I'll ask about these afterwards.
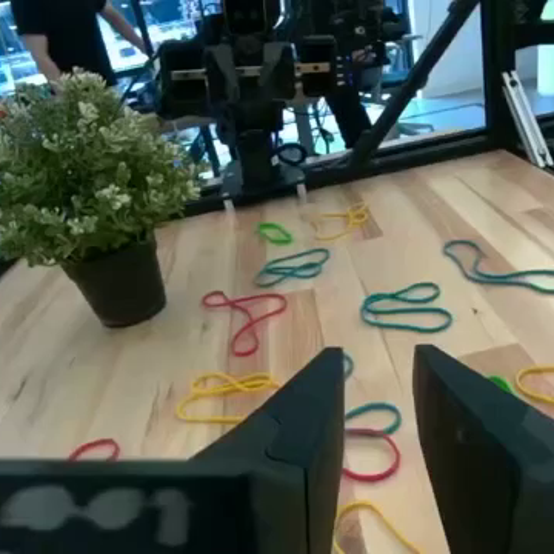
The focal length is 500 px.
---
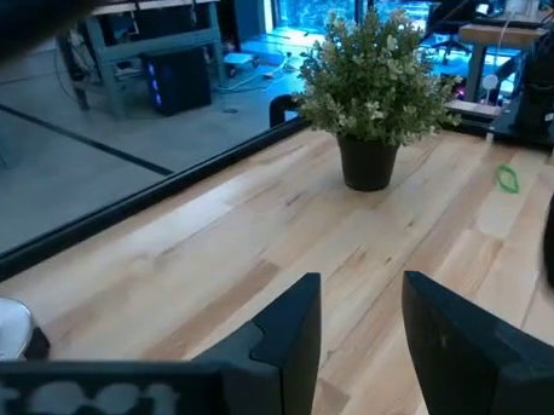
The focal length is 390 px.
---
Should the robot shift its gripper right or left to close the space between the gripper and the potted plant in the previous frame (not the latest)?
left

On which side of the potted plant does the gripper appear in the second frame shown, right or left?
left

